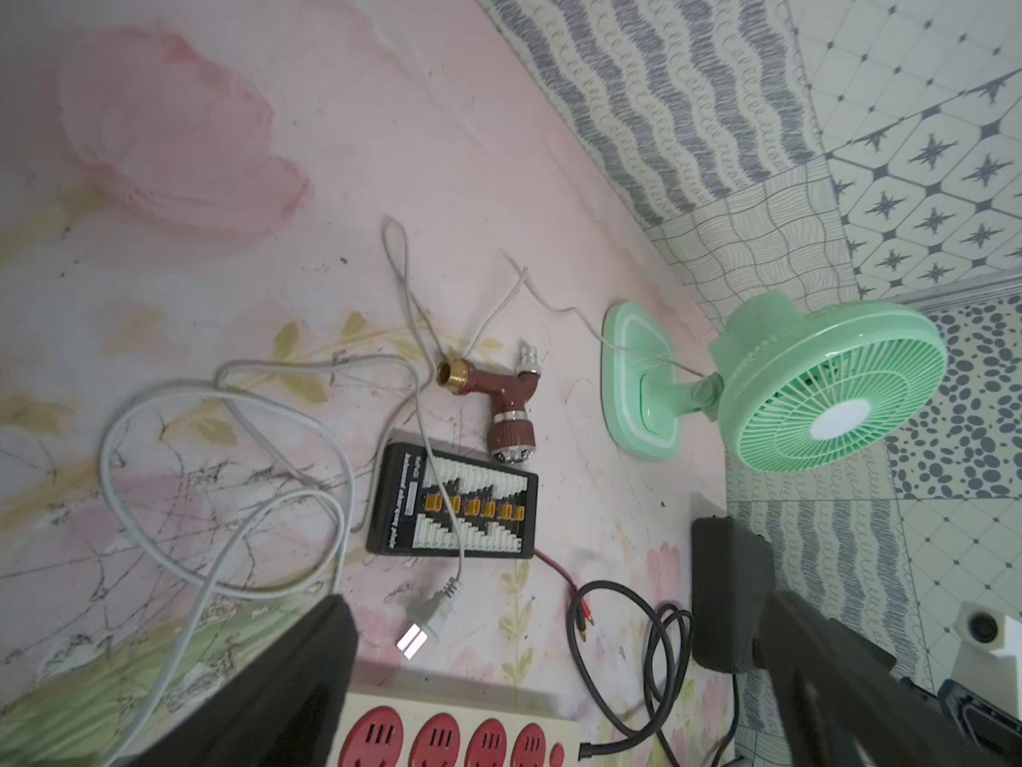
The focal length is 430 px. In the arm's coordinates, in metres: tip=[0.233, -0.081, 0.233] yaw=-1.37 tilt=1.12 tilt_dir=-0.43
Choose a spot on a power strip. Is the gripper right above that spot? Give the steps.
Power strip: at (395, 730)
Going straight down, the gripper lands at: (236, 575)
Gap right in the image: about 0.088 m
Gap up in the image: about -0.081 m
Image right, in the arm's axes = (cos(yaw), sin(yaw)) = (cos(-1.37), sin(-1.37)) = (0.199, -0.980)
Image up, in the arm's axes = (-sin(yaw), cos(yaw)) = (0.980, 0.199)
Move = gap right * image right + gap up * image up = 0.088 * (0.199, -0.980) + (-0.081) * (0.980, 0.199) = (-0.062, -0.102) m
Goal = tip + move = (0.233, -0.081) + (-0.062, -0.102) = (0.171, -0.183) m
Length of the move = sqrt((-0.062)^2 + (-0.102)^2) = 0.119 m
Lined up (within 0.02 m)? 0.119 >= 0.02, so no
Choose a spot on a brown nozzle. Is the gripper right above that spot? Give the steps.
Brown nozzle: at (510, 390)
Going straight down, the gripper lands at: (236, 575)
Gap right in the image: about 0.168 m
Gap up in the image: about 0.131 m
Image right, in the arm's axes = (cos(yaw), sin(yaw)) = (cos(-1.37), sin(-1.37)) = (0.199, -0.980)
Image up, in the arm's axes = (-sin(yaw), cos(yaw)) = (0.980, 0.199)
Move = gap right * image right + gap up * image up = 0.168 * (0.199, -0.980) + 0.131 * (0.980, 0.199) = (0.162, -0.139) m
Goal = tip + move = (0.233, -0.081) + (0.162, -0.139) = (0.395, -0.220) m
Length of the move = sqrt(0.162^2 + (-0.139)^2) = 0.213 m
Lined up (within 0.02 m)? 0.213 >= 0.02, so no
